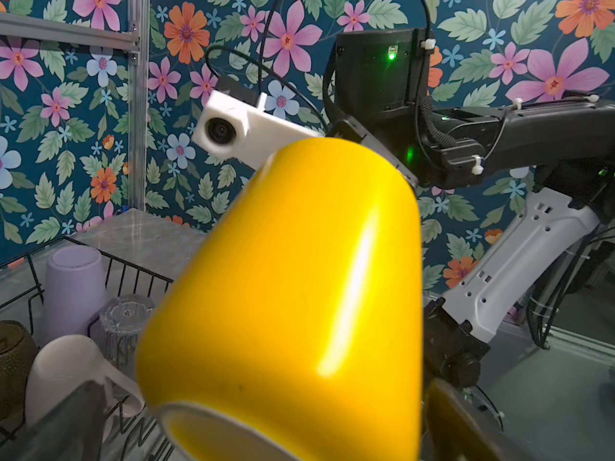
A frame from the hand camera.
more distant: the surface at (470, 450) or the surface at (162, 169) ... the surface at (162, 169)
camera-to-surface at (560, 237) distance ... 16.7 inches
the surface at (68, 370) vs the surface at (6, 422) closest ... the surface at (68, 370)
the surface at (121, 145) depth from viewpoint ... 30.9 inches
